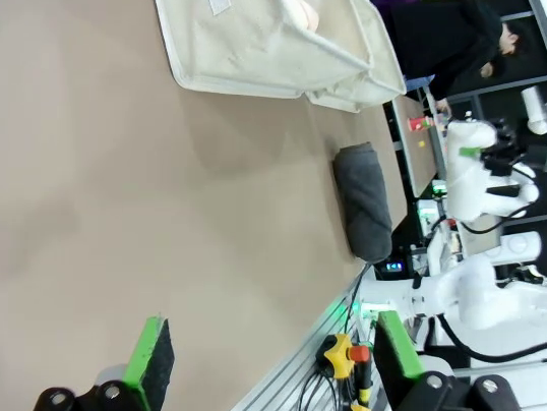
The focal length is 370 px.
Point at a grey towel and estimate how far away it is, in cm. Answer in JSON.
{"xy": [364, 200], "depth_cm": 60.6}
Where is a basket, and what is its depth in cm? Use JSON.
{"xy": [247, 43], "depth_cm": 30.8}
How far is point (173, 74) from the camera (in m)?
0.34
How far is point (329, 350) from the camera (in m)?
0.78
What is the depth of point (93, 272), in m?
0.24
